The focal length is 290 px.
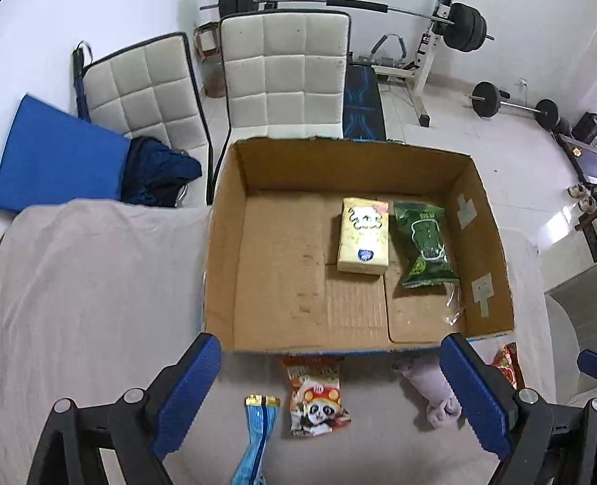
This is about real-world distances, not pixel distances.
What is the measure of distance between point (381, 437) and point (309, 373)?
0.12m

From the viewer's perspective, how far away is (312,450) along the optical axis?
0.27 m

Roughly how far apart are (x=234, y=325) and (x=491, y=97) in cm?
199.6

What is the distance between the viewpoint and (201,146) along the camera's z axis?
847mm

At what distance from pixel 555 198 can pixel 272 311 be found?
1.89 meters

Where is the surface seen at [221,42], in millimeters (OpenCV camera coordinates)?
(-223, -545, 632)

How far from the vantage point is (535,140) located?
1.51m

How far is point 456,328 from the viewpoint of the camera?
0.33m

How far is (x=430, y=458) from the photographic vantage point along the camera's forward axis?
0.25m

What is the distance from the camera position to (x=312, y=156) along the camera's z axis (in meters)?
0.35

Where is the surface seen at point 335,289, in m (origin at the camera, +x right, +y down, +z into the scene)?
(0.044, 0.057, 0.347)

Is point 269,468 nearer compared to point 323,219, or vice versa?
point 269,468

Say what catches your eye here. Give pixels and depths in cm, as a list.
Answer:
- cardboard box (224,234): 30.8 cm
- panda snack packet (318,397): 27.6 cm

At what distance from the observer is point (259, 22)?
598 millimetres

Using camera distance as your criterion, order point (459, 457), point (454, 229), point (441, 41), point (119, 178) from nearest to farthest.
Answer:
point (459, 457), point (454, 229), point (119, 178), point (441, 41)

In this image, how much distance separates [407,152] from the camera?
0.33 metres

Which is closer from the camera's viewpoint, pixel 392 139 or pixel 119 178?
pixel 119 178

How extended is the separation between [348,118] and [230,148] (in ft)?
3.46
